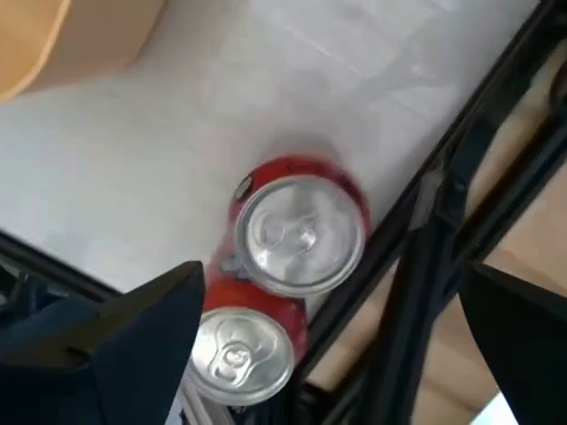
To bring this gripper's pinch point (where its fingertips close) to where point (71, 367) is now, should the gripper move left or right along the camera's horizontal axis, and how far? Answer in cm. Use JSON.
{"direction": "left", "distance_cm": 4.5}

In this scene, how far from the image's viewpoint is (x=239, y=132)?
0.281 metres

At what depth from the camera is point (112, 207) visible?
0.310 metres

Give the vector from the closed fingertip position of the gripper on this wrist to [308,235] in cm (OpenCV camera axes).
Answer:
(-0.4, -0.8, 7.8)

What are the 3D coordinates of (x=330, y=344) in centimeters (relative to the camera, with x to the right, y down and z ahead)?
(3.9, 10.9, 31.4)

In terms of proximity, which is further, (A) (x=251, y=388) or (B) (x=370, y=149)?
(B) (x=370, y=149)

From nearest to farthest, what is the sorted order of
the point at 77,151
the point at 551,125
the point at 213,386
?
1. the point at 213,386
2. the point at 551,125
3. the point at 77,151

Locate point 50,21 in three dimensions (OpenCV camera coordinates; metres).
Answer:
(-0.155, -0.127, 0.263)

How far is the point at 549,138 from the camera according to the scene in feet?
0.816

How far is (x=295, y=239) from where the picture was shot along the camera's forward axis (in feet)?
0.615

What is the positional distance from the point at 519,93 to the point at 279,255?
186 millimetres

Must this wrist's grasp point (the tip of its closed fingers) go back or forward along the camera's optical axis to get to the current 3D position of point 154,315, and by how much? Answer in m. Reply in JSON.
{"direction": "back", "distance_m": 0.035}

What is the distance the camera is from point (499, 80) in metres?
0.236

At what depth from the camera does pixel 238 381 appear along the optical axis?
192 mm

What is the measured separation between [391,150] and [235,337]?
0.172 meters

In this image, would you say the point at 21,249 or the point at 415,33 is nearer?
the point at 415,33

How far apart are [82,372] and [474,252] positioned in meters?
0.279

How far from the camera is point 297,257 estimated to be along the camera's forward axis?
190mm

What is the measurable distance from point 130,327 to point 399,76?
0.250 m

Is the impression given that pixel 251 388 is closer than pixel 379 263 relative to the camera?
Yes

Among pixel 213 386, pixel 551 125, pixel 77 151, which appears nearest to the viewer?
pixel 213 386

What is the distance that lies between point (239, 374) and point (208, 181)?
0.150 meters

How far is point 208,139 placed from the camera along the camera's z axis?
28.3 cm

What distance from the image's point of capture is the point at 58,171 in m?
0.305

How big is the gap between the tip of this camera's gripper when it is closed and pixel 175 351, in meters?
0.048

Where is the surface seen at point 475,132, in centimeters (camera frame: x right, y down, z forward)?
(12.2, -5.1, 23.7)

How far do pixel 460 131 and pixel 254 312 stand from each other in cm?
17.8
